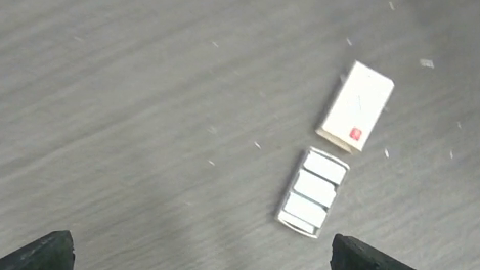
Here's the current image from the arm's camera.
<question>How far should the jaws open to grab the small white red-marked box at <345, 129> in mm?</question>
<answer>~33 millimetres.</answer>
<question>What would the small white red-marked box at <345, 129> measure tip to tip in mm?</question>
<answer>~58 millimetres.</answer>
<question>What's the distance from my viewpoint to the small white red-marked box at <345, 129> in mm?</question>
<answer>~302 millimetres.</answer>
